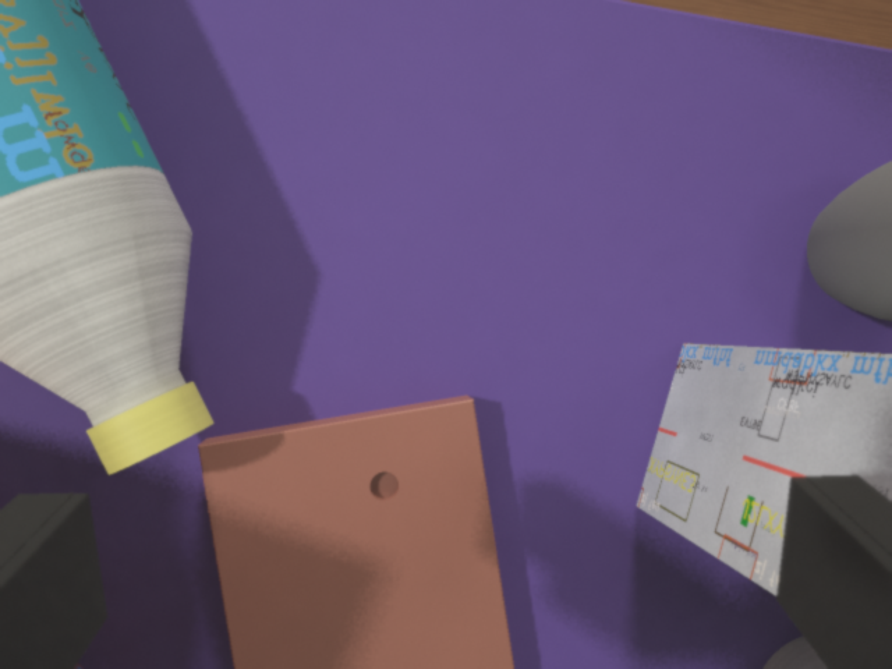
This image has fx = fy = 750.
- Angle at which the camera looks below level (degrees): 83
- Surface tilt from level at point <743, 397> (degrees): 90
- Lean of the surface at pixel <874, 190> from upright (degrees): 5
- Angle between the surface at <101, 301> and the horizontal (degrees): 36
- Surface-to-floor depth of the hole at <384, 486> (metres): 0.004
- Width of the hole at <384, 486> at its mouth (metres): 0.009
